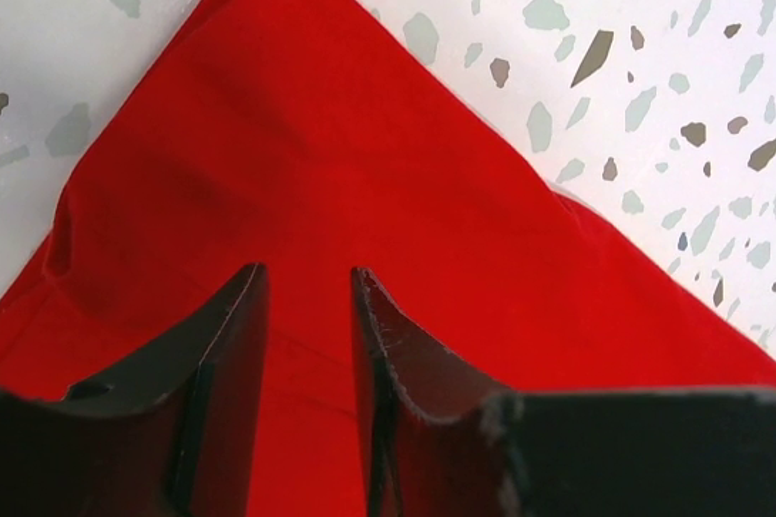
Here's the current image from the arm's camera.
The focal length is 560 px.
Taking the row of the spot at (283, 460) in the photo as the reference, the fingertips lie above it.
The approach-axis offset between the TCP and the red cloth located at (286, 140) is 4.9 cm.
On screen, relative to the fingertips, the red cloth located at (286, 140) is higher.
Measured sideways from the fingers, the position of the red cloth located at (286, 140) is 0.8 cm to the left.
